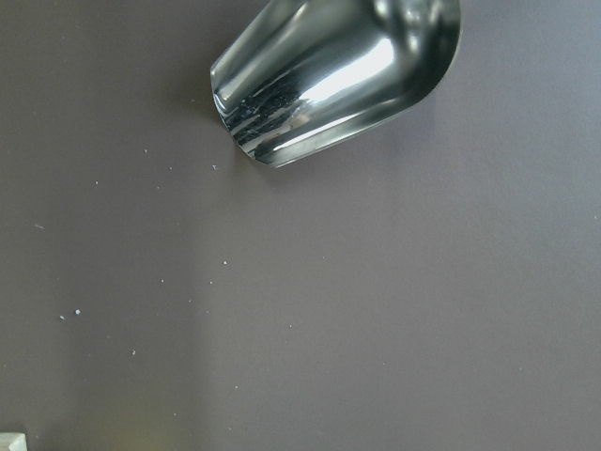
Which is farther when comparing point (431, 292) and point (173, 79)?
point (431, 292)

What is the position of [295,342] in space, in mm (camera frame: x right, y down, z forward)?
(-4, 81, 296)

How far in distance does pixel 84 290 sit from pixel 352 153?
0.20m

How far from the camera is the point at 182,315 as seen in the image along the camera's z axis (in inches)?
11.44

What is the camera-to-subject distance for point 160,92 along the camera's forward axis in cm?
27.2

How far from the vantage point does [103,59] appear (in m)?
0.27

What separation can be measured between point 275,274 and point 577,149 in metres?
0.22

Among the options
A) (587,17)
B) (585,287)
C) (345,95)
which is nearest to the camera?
(345,95)

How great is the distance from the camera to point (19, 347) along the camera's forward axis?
0.29 metres

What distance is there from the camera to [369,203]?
286 millimetres

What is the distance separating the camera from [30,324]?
0.942 ft

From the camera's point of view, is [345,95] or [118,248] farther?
[118,248]

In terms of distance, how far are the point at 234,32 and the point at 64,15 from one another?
0.340ft

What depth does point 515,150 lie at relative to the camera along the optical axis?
285 millimetres

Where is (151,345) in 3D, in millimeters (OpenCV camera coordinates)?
(-101, 82, 292)

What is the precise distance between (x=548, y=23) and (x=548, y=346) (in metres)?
0.22

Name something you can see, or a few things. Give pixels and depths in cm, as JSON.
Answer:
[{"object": "shiny metal scoop", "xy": [330, 75], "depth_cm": 25.2}]

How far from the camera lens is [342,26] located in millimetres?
245
